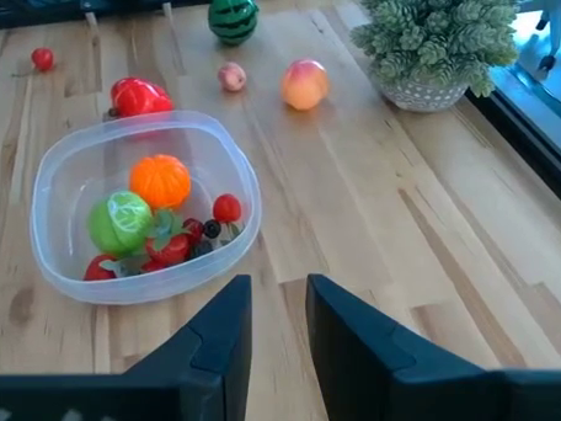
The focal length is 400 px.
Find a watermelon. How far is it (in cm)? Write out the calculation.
Pixel: (233, 21)
Endpoints: (208, 23), (256, 23)
Size in the image = 256 - 208 = 48 px
True size ≈ 6.0 cm
Distance = focal length · true size / size in the image = 400 · 6.0 / 48 = 50.0 cm
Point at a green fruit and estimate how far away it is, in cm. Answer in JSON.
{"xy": [122, 222], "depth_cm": 29.4}
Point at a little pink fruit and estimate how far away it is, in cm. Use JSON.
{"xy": [233, 76], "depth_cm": 45.3}
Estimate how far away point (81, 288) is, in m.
0.274
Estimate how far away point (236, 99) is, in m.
0.461
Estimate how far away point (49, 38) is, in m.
0.545
